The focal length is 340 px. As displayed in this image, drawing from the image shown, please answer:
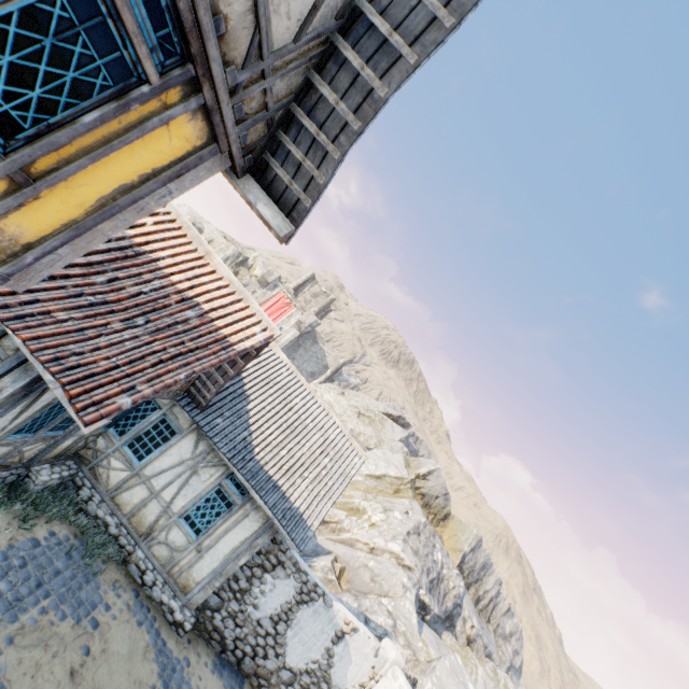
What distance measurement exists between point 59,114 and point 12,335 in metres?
3.43

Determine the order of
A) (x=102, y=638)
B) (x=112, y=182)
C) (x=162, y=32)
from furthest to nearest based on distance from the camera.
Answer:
1. (x=102, y=638)
2. (x=112, y=182)
3. (x=162, y=32)

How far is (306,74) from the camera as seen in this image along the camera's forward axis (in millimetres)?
4215

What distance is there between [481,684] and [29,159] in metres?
26.0

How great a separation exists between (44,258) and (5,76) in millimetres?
1984

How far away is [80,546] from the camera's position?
7.79 m

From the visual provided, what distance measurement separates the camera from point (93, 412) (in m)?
4.73

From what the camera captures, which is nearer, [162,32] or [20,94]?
[20,94]

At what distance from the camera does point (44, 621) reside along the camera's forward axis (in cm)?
602

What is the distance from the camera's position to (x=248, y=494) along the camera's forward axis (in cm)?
939

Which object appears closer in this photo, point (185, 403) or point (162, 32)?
point (162, 32)

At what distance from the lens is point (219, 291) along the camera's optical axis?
292 inches

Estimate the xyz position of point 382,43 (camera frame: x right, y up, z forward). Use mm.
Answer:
(429, 3376, 3865)

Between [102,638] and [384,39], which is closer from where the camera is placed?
[384,39]

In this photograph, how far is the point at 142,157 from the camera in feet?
12.1

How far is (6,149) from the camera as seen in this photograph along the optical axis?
2797 mm

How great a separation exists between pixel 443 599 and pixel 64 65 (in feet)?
95.1

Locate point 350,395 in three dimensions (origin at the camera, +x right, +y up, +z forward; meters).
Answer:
(0.77, -6.62, 44.62)

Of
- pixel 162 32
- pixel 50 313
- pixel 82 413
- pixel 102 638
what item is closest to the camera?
pixel 162 32

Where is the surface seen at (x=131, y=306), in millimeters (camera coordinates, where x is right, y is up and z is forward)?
(-3780, 679, 6125)

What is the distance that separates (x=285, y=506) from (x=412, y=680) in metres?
8.78

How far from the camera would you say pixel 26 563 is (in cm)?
646

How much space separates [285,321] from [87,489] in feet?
119
